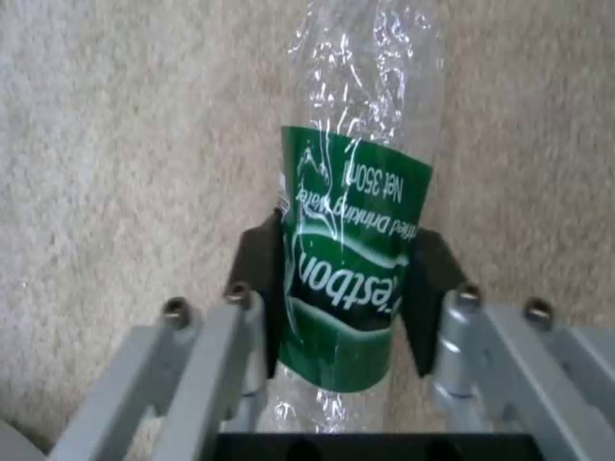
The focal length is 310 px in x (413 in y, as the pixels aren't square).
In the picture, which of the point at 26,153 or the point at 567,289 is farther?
the point at 26,153

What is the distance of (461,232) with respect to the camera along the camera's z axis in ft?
0.462

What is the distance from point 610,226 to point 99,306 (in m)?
0.287

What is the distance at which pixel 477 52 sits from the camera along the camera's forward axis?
141mm

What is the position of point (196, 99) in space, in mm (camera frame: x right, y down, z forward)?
(-69, -62, 193)

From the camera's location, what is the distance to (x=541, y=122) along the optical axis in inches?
5.18

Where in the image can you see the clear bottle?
[359, 210]

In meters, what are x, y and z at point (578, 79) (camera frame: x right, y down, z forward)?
(0.111, -0.047, 0.128)

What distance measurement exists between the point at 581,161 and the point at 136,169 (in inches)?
9.55

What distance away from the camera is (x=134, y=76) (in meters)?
0.212

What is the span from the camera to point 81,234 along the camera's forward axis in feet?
0.746

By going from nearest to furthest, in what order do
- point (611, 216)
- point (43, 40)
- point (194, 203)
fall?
point (611, 216) → point (194, 203) → point (43, 40)

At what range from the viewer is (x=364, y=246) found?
0.096 m

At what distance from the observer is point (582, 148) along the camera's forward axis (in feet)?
0.415

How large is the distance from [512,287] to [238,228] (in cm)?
13.8

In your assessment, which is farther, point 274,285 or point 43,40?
point 43,40

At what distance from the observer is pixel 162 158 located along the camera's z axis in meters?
0.202

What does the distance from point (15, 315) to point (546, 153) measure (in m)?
0.367
